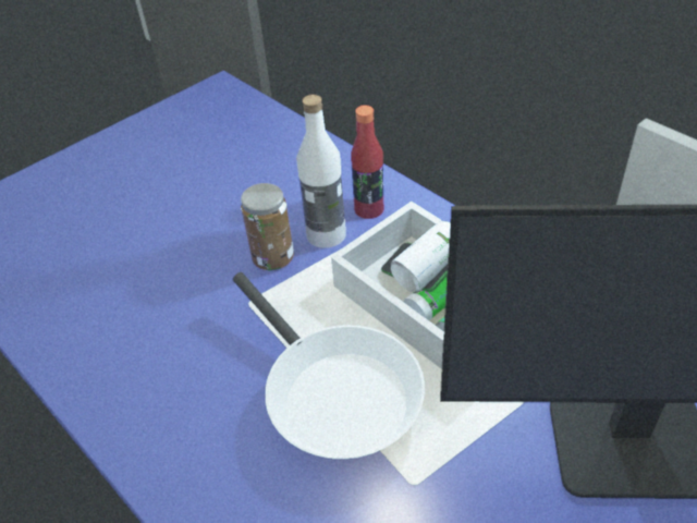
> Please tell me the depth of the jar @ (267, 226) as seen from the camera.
1.27m, roughly.
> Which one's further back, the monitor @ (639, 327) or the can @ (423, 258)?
The can, by depth.
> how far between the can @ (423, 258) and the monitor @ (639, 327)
Close to 0.40m.
